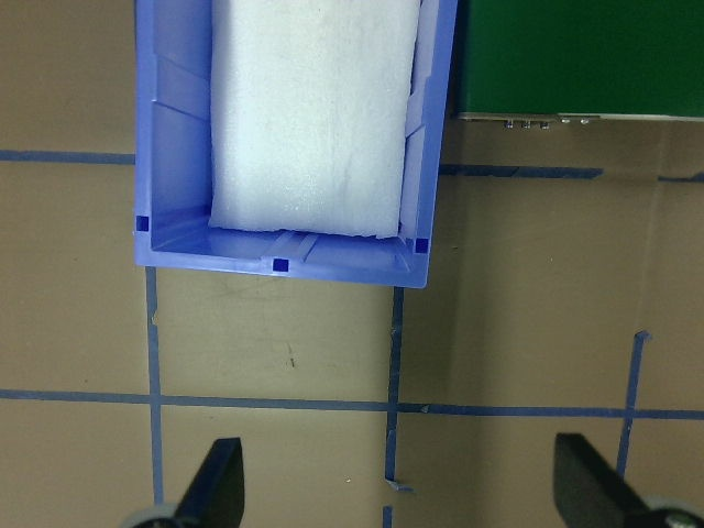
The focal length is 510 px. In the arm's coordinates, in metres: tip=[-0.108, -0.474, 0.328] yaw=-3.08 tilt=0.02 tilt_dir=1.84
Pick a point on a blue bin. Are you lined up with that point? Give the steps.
Blue bin: pixel (174, 237)
Going straight down, the gripper lands at: (368, 277)
Gap right in the image ≈ -0.148 m
Gap up in the image ≈ 0.051 m
Image right, in the arm's axes = (cos(yaw), sin(yaw)) = (cos(-3.08), sin(-3.08)) = (-0.998, -0.062)
Image up, in the arm's axes = (-sin(yaw), cos(yaw)) = (0.062, -0.998)
Move = gap right · image right + gap up · image up = -0.148 · (-0.998, -0.062) + 0.051 · (0.062, -0.998) = (0.151, -0.042) m
Target = tip + move = (-0.108, -0.474) + (0.151, -0.042) = (0.043, -0.516) m
Distance to move = √(0.151² + (-0.042)²) = 0.157 m
Lined up (within 0.02 m)? 0.157 ≥ 0.02, so no
